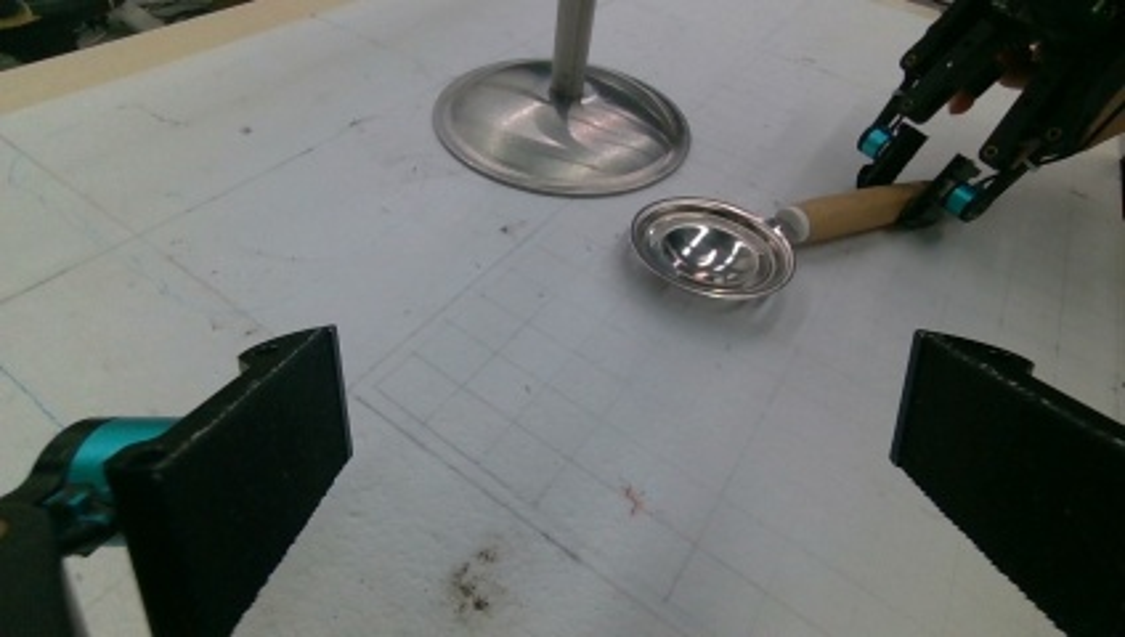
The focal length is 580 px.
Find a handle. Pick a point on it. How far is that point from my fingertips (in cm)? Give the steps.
Where the fingertips would meet: at (611, 356), depth ≈ 11.4 cm
Handle: at (829, 218), depth ≈ 27.3 cm
Ahead = object depth - fingertip depth = 27.3 - 11.4 = 15.9 cm
Right of the fingertips ≈ 11.7 cm
Down from the fingertips ≈ -5.5 cm
Straight-line distance = √(ahead² + right² + down²) = √(15.9² + 11.7² + (-5.5)²) = 20.5 cm
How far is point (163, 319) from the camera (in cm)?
21.3
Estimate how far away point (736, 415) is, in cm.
21.2
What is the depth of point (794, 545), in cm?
18.1
